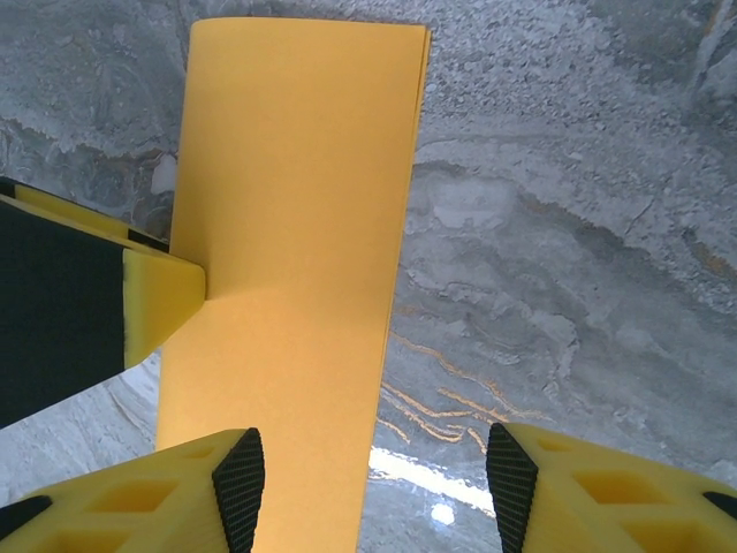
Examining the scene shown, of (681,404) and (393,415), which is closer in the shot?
(681,404)

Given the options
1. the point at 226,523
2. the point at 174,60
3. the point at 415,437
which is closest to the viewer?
the point at 226,523

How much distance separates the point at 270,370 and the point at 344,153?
81mm

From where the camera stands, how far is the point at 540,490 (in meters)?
0.067

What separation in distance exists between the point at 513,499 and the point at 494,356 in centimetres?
5.7

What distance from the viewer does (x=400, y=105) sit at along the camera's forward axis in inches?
5.66

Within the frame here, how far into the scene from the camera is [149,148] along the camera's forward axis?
199 millimetres

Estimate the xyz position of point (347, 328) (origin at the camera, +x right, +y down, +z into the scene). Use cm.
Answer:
(-0.8, 1.8, 15.3)

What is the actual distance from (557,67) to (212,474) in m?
0.128

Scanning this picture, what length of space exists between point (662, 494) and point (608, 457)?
11 mm

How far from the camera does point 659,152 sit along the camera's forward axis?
0.113m

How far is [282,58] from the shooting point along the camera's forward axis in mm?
155

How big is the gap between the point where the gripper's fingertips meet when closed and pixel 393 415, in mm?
57

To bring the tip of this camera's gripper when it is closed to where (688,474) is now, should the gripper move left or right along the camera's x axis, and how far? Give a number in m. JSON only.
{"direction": "right", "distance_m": 0.047}

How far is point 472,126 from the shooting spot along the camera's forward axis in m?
0.134

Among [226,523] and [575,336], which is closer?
[226,523]

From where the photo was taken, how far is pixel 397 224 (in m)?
0.146

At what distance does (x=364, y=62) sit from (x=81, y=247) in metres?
0.102

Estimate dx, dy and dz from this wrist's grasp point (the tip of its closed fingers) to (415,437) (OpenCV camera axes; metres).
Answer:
(0.014, 0.017, 0.052)

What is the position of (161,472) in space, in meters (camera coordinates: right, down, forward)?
(-0.033, 0.031, 0.071)

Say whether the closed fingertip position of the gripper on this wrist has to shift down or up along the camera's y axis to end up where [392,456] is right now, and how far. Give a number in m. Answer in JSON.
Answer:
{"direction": "down", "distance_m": 0.025}

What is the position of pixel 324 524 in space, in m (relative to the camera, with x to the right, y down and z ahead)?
(-0.017, 0.089, 0.161)

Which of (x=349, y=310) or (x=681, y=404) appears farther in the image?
(x=349, y=310)

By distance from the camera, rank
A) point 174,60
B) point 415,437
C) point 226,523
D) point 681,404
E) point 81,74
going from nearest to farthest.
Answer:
point 226,523
point 681,404
point 415,437
point 174,60
point 81,74

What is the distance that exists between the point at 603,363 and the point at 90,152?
0.238 m

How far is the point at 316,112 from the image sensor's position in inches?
6.03

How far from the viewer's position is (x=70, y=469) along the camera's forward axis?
234mm
